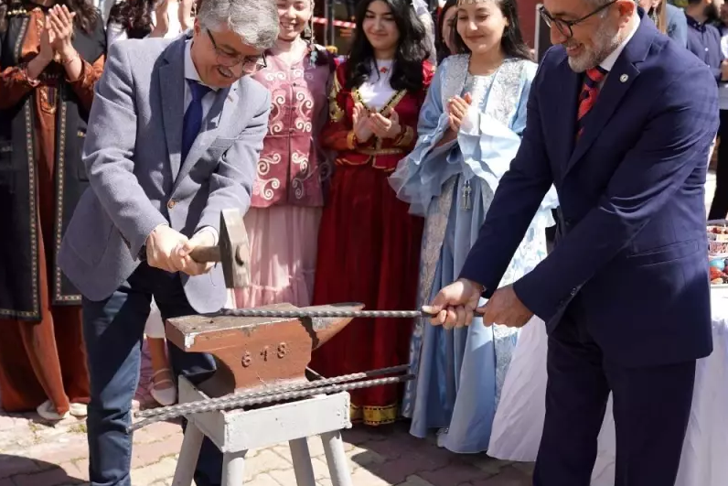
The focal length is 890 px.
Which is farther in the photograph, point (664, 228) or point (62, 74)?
point (62, 74)

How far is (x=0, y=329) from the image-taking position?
3.75 meters

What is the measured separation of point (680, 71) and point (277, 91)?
1.95 meters

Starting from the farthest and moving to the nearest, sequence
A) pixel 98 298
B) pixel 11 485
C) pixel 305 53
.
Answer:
pixel 305 53 > pixel 11 485 > pixel 98 298

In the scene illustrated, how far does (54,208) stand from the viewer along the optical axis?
355cm

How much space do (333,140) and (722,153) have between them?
4.02m

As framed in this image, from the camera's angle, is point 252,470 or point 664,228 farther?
point 252,470

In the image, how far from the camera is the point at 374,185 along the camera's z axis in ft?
12.3

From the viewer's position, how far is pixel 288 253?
3.86 meters

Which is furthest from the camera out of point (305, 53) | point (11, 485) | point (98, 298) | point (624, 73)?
point (305, 53)

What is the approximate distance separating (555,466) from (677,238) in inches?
28.9

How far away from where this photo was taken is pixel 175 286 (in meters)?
2.68

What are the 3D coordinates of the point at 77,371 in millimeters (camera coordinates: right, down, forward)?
(-1235, 551, 3862)

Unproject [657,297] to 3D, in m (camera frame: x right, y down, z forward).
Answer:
(0.74, 0.14, 2.24)

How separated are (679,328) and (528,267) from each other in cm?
124

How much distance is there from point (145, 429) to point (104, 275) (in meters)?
1.35

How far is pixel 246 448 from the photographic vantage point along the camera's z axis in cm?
216

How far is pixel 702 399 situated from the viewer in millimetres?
2667

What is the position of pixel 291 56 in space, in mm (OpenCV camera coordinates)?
(-314, -806, 3809)

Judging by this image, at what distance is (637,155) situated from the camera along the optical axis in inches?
84.7

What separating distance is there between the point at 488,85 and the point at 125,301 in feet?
5.37

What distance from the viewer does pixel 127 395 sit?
8.99ft

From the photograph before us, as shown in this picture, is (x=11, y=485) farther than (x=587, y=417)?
Yes
